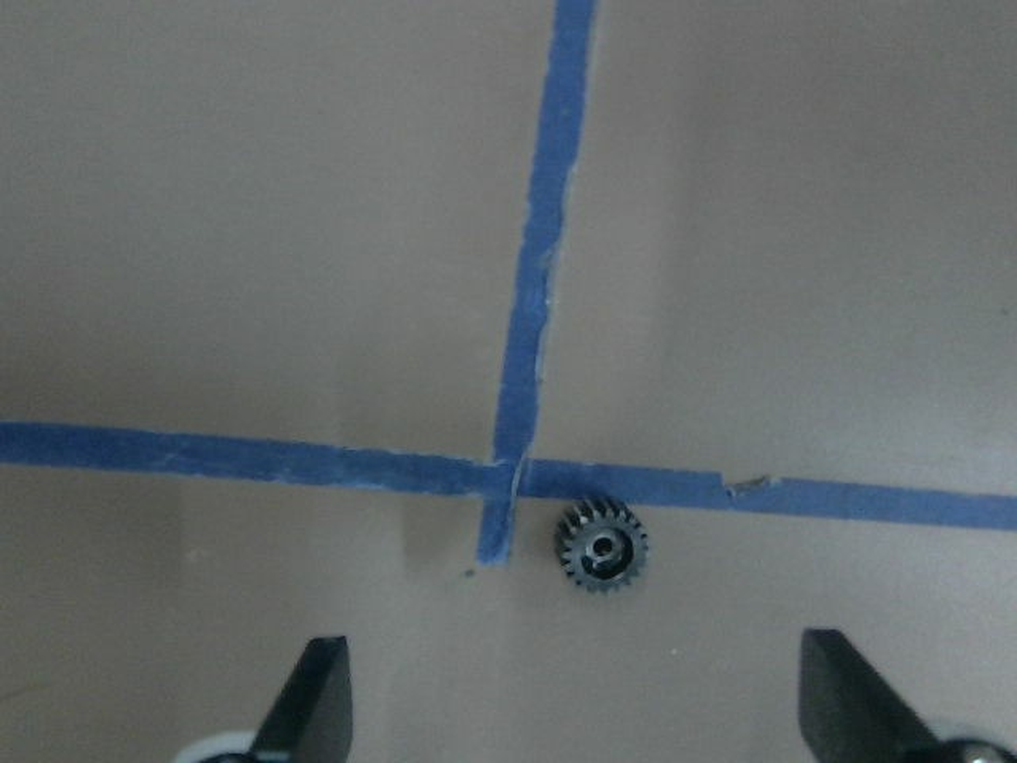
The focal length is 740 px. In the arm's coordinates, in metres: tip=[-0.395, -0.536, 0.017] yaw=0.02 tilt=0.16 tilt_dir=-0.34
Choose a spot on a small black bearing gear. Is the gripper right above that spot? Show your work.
Small black bearing gear: pixel (601, 547)
Where the gripper would land: (546, 592)
Error right in the picture ≈ 0.013 m
Error up in the picture ≈ 0.013 m
Picture right, in the arm's axes = (cos(yaw), sin(yaw)) = (cos(0.02), sin(0.02)) = (1.000, 0.020)
Picture up, in the arm's axes = (-sin(yaw), cos(yaw)) = (-0.020, 1.000)
Move = error right * picture right + error up * picture up = 0.013 * (1.000, 0.020) + 0.013 * (-0.020, 1.000) = (0.013, 0.013) m
Goal = tip + move = (-0.395, -0.536) + (0.013, 0.013) = (-0.382, -0.523) m
Length of the move = sqrt(0.013^2 + 0.013^2) = 0.018 m
Lined up (within 0.02 m)? 0.018 < 0.02, so yes
